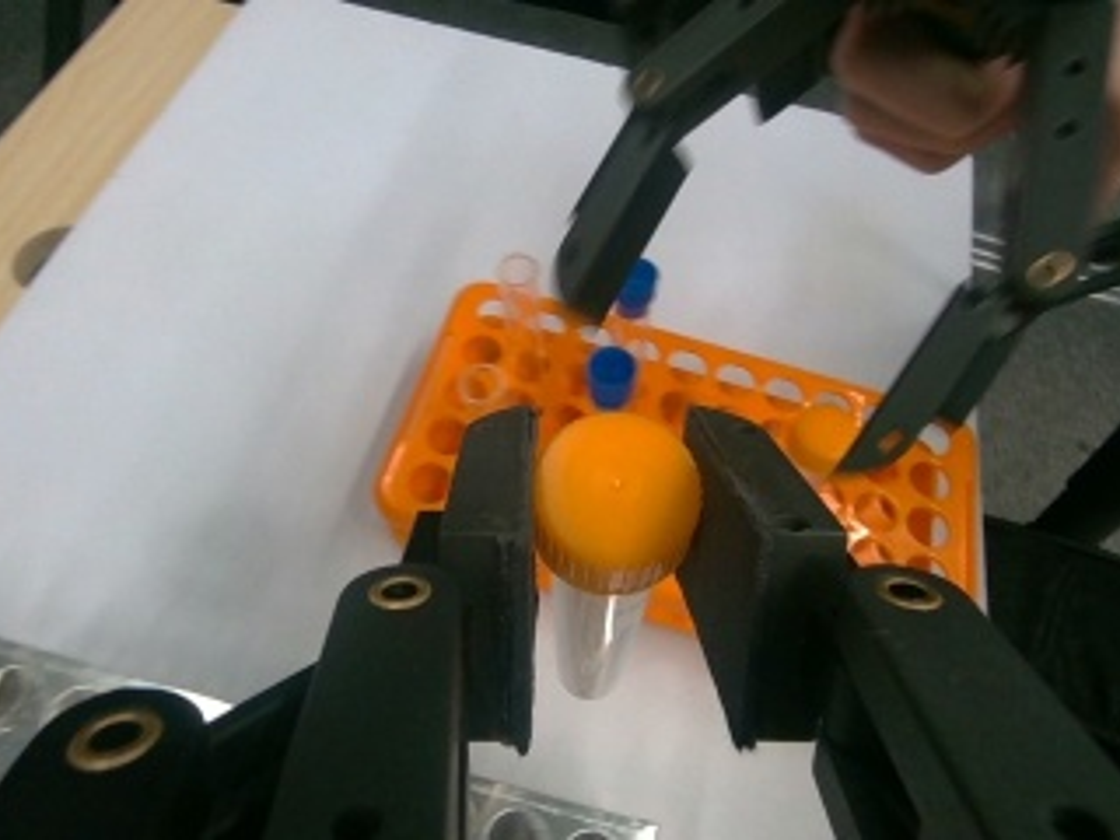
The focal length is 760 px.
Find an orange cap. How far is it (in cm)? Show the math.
Location: (617, 498)
Edges: (617, 414), (617, 593)
Span in the image = 593 - 414 = 179 px
Physical span: about 2.2 cm
Depth = focal length * physical span / span in the image = 760 * 2.2 / 179 = 9.3 cm
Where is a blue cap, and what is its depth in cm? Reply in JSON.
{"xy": [614, 365], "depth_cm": 24.2}
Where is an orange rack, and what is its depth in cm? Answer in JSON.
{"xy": [498, 365], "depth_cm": 33.5}
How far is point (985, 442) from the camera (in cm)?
120.4
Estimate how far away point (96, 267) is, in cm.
40.2
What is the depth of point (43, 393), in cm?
36.5
